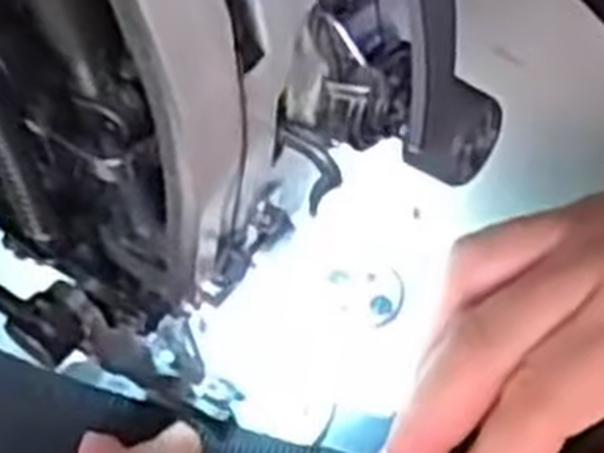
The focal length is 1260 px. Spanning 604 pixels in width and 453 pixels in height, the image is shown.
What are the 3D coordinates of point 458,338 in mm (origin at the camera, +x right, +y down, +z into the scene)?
(38, 27, 306)

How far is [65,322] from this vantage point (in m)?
0.291

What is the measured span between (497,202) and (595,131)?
0.041 metres

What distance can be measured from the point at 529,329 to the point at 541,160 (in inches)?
3.98

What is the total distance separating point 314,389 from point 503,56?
4.92 inches

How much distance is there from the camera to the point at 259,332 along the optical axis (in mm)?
384

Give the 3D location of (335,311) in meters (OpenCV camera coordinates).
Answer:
(0.010, 0.025, 0.370)

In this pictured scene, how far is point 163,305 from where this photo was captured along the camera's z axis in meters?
0.282

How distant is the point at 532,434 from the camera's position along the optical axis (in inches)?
11.44

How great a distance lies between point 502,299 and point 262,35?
11.9 cm

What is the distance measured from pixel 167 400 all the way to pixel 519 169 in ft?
0.412

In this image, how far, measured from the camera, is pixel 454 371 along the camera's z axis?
30.5 cm

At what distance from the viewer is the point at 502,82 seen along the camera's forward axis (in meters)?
0.401

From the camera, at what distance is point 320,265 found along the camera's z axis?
373mm

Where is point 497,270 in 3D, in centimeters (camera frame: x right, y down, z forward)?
(4.9, 1.1, 31.4)

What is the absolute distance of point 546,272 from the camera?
0.302 m

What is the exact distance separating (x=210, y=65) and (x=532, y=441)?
0.442 feet

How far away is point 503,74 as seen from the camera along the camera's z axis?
0.402 metres
